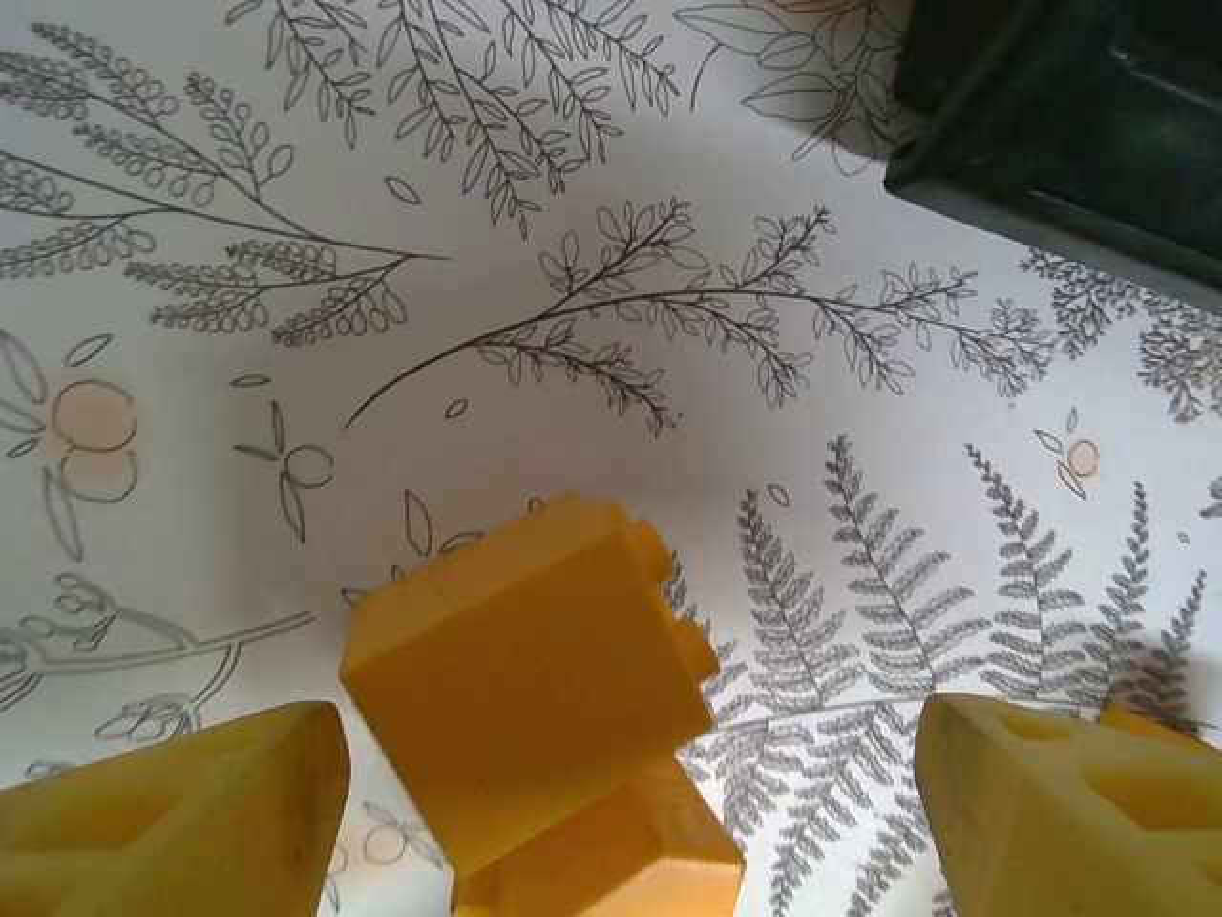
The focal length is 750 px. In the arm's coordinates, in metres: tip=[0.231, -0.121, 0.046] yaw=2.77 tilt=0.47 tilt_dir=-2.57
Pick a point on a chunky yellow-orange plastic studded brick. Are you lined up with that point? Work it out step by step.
Chunky yellow-orange plastic studded brick: pixel (516, 669)
Where the gripper would land: (630, 729)
Offset right in the image: about -0.014 m
Offset up in the image: about 0.008 m
Image right, in the arm's axes = (cos(yaw), sin(yaw)) = (cos(2.77), sin(2.77)) = (-0.932, 0.363)
Image up, in the arm's axes = (-sin(yaw), cos(yaw)) = (-0.363, -0.932)
Move = offset right * image right + offset up * image up = -0.014 * (-0.932, 0.363) + 0.008 * (-0.363, -0.932) = (0.010, -0.013) m
New position = tip + move = (0.231, -0.121) + (0.010, -0.013) = (0.241, -0.134) m
Length of the move = sqrt(0.010^2 + (-0.013)^2) = 0.016 m
Lined up (within 0.02 m)? 0.016 < 0.02, so yes
